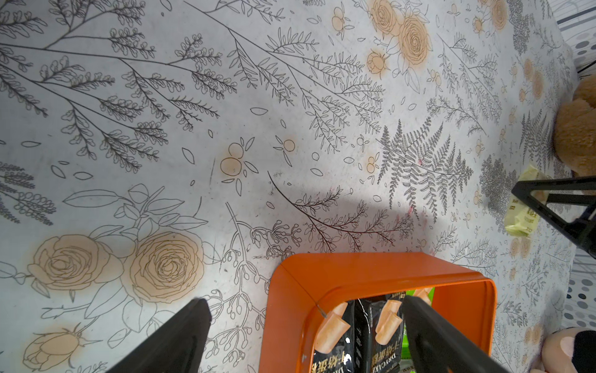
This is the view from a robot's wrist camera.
**Point column 467, row 316 vs point column 81, row 293: is the first one nearer the camera?
A: No
B: Yes**
A

**How far away does point column 249, row 16 sit from the point where this was shot?
A: 28 cm
B: 6 cm
C: 13 cm**
C

**Report the depth value at point column 214, row 231.
A: 13 cm
B: 46 cm
C: 25 cm
D: 7 cm**
A

**Can you tell how far point column 259, row 72 is from the camera?
A: 14 cm
B: 7 cm**
A

**Point column 521, row 197 and point column 209, row 159: which of them is farther from the lens?
A: point column 209, row 159
B: point column 521, row 197**
B

